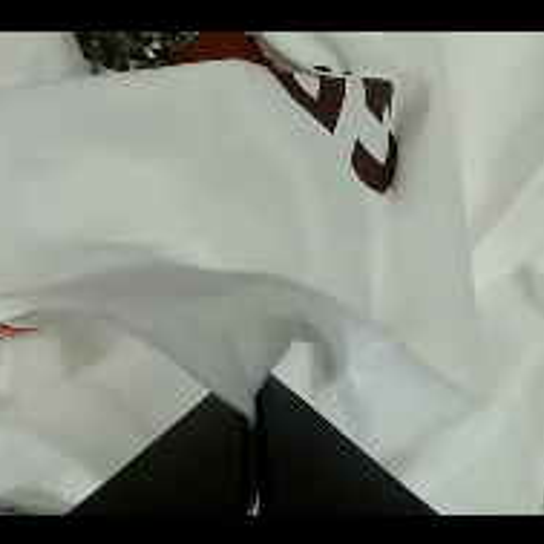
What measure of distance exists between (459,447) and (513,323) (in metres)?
0.073

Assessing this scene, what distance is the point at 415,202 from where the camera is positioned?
307 millimetres

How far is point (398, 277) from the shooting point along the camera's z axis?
31.4 centimetres

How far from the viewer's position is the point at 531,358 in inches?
13.01

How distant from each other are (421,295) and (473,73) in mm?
100

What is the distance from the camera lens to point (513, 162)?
0.297 meters

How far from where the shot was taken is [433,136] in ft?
0.982

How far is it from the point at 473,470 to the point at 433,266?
12.0 cm

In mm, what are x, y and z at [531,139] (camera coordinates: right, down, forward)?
(111, -57, 291)

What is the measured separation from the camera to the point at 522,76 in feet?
0.935

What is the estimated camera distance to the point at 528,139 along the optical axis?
0.292m

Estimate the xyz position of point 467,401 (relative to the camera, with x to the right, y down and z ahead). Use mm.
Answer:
(100, 66, 338)

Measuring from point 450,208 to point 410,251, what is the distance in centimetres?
2.6

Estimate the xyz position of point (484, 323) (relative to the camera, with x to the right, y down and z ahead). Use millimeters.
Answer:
(105, 26, 327)

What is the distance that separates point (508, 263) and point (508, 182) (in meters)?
0.038

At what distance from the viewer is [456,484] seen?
35.4cm

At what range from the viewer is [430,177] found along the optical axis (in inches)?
11.96

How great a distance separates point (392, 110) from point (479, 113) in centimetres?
3.7
